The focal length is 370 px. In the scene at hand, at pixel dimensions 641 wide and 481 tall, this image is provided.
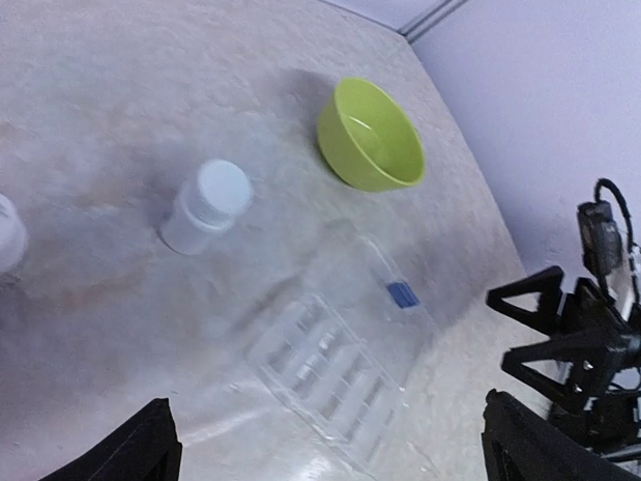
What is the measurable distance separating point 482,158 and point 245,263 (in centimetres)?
59.1

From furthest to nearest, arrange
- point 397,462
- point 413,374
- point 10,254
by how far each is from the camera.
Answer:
point 413,374, point 397,462, point 10,254

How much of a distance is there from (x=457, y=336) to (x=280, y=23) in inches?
15.50

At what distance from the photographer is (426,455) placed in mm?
266

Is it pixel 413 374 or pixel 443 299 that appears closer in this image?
pixel 413 374

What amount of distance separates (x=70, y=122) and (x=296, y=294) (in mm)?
187

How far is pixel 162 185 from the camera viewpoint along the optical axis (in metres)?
0.211

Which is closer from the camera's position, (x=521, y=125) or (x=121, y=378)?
(x=121, y=378)

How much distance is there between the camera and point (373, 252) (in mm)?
315

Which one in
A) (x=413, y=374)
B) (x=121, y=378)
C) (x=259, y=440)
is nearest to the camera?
(x=121, y=378)

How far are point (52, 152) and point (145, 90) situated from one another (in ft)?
0.277

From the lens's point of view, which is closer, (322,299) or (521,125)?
(322,299)

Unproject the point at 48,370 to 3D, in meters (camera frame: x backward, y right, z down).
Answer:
(-0.133, -0.130, 0.062)

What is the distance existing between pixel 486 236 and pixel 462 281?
134mm

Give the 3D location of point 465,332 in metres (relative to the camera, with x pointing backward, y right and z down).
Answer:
(-0.369, 0.157, 0.100)

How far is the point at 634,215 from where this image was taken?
47.5 centimetres

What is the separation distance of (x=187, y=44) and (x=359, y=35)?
312 millimetres

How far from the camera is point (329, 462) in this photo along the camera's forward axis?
0.211 meters

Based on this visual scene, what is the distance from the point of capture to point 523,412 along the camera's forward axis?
0.245 ft

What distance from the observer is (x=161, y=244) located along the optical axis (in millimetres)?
198

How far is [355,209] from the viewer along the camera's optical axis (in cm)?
32.1

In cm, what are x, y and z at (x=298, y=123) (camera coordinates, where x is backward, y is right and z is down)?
(-31.6, -2.0, -10.4)

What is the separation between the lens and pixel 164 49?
246 mm
